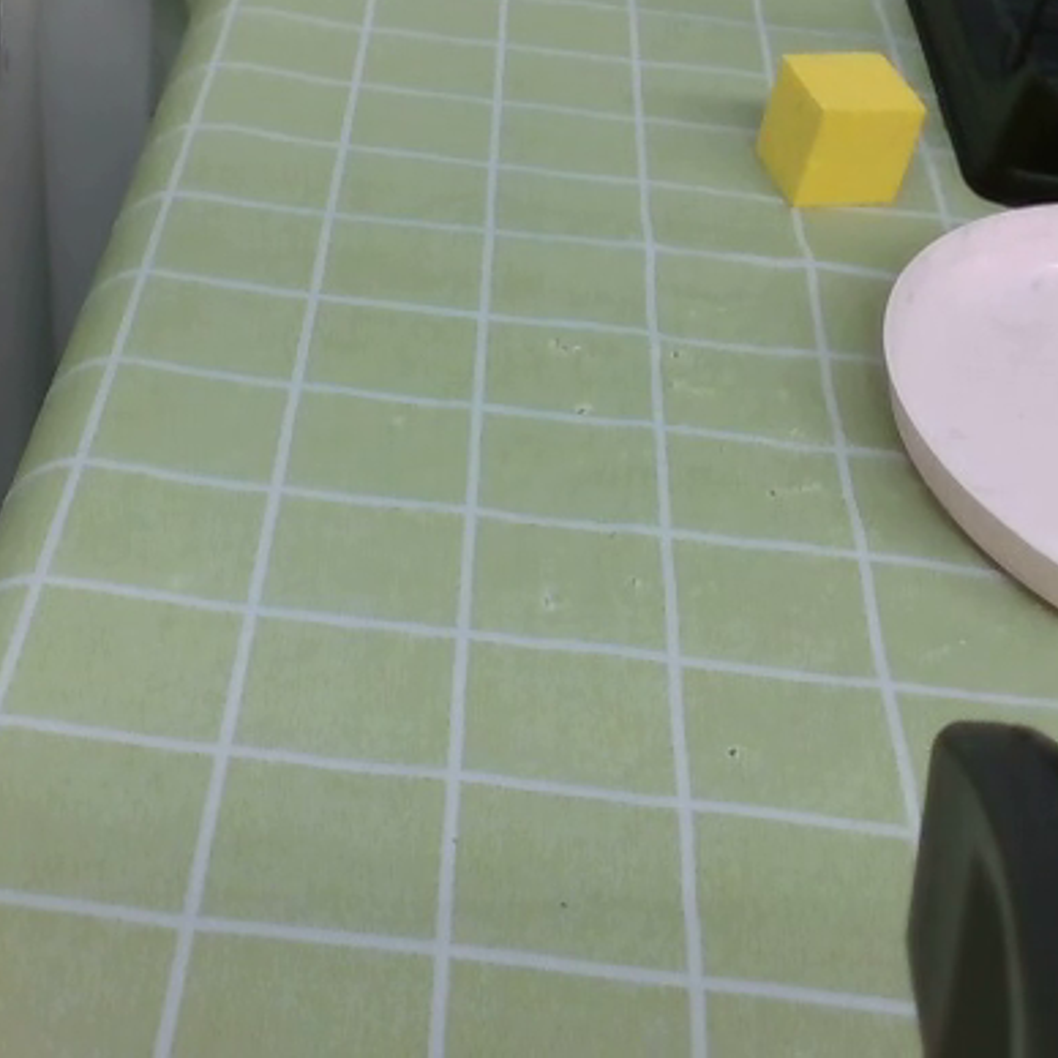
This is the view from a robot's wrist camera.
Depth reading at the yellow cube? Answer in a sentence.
The distance from the camera to the yellow cube is 20.6 inches.
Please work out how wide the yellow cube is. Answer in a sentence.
The estimated width of the yellow cube is 2.0 inches.
